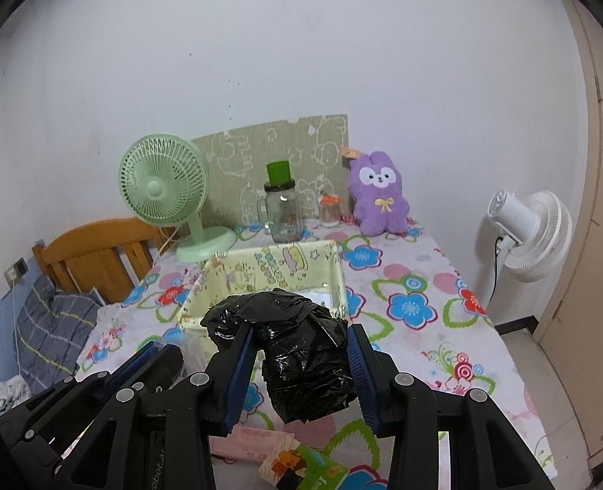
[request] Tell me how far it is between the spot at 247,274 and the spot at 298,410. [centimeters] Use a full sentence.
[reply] A string stretched from the spot at 247,274 to the spot at 298,410 would measure 31.4 centimeters.
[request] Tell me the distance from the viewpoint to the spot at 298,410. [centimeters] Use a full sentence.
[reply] The distance from the camera to the spot at 298,410 is 9.7 centimeters.
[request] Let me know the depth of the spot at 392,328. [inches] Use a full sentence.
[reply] From where the picture was taken, the spot at 392,328 is about 13.0 inches away.
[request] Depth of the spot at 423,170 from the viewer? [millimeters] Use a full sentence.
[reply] Relative to the camera, the spot at 423,170 sits at a depth of 650 millimeters.
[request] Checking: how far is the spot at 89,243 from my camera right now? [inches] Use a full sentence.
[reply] In camera coordinates, the spot at 89,243 has a depth of 29.2 inches.
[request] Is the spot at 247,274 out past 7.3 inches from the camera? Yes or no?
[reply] Yes.
